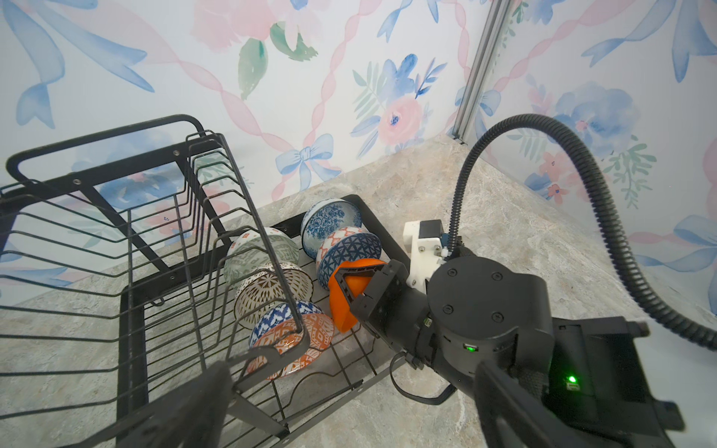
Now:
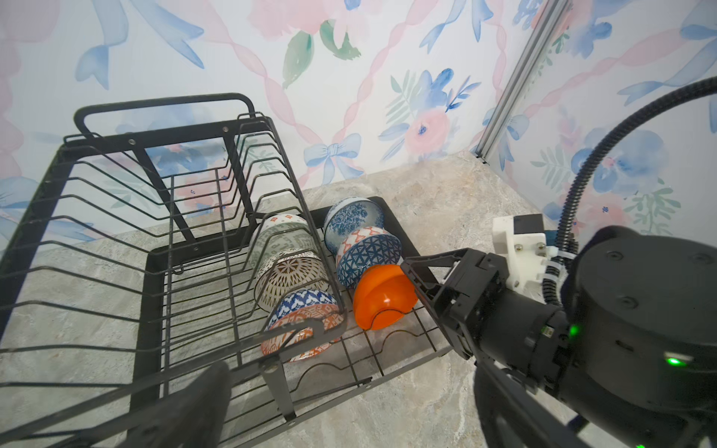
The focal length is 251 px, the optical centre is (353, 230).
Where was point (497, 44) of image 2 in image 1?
[457, 22]
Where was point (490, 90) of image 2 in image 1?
[457, 69]
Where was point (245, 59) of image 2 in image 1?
[196, 76]
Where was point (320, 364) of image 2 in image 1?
[313, 374]
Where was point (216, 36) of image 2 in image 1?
[161, 56]
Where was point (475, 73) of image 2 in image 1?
[439, 54]
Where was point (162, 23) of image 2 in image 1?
[99, 52]
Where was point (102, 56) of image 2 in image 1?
[41, 95]
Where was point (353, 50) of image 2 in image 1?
[309, 49]
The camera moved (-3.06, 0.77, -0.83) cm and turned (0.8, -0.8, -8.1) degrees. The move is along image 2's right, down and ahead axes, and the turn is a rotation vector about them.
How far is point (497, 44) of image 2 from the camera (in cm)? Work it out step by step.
In image 1: (457, 22)
Lens distortion: small, but non-square pixels can throw off triangulation
Depth by eye ≈ 58.0 cm
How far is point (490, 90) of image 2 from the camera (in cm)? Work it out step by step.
In image 1: (457, 69)
Lens distortion: small, but non-square pixels can throw off triangulation
Depth by eye ≈ 66.6 cm
